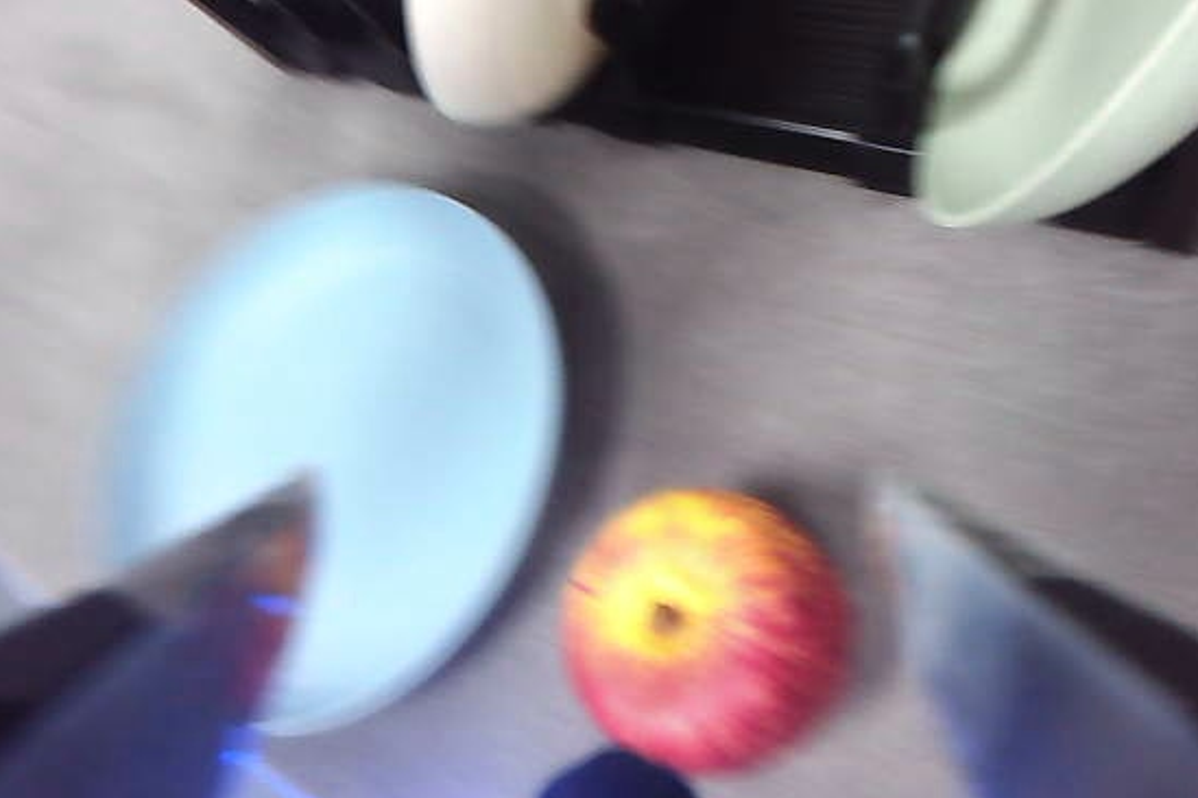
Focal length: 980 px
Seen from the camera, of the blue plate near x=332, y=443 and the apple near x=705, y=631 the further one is the blue plate.
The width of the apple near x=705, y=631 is 77 mm.
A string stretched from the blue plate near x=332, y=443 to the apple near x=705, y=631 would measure 193 mm.
